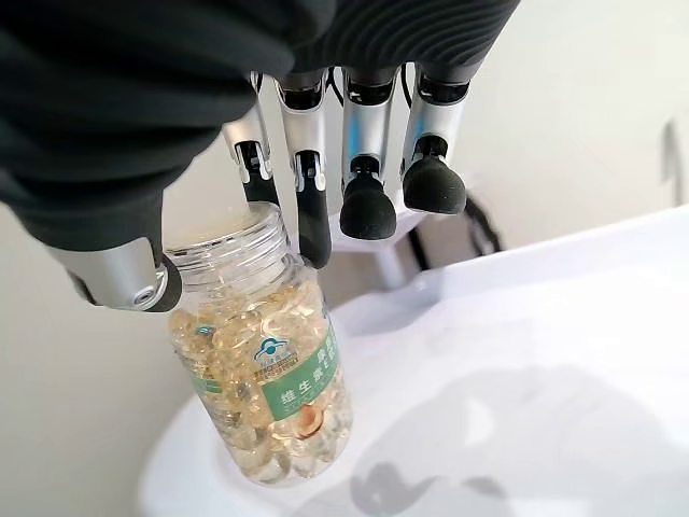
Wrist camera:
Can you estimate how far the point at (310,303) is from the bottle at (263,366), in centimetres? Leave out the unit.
2.6
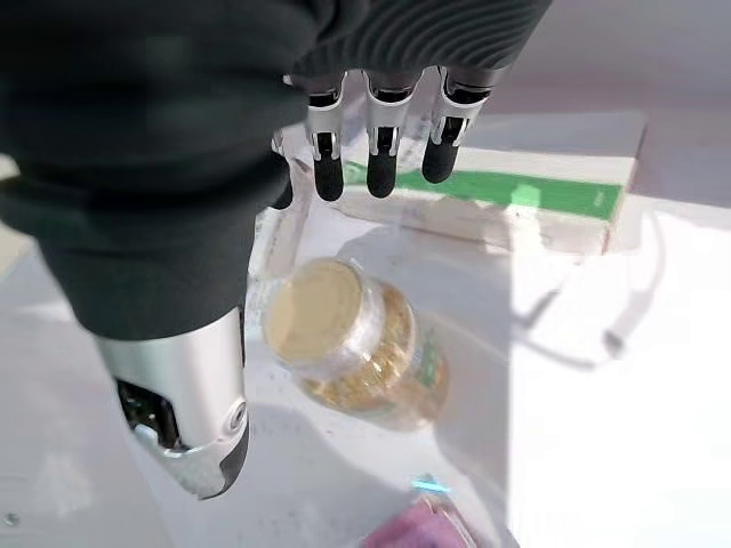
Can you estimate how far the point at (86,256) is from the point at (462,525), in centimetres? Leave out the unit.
16.5
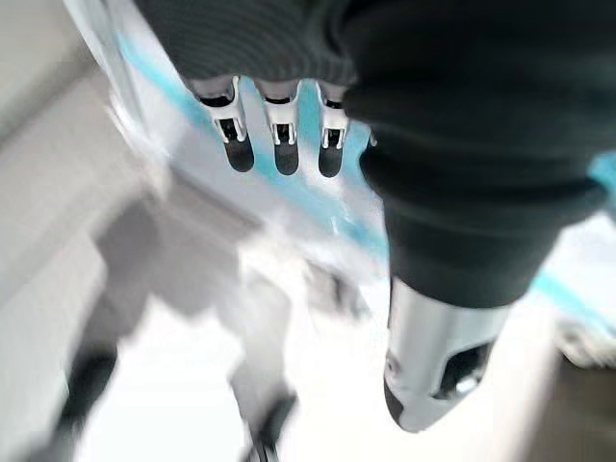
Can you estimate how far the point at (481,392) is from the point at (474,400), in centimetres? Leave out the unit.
4.0
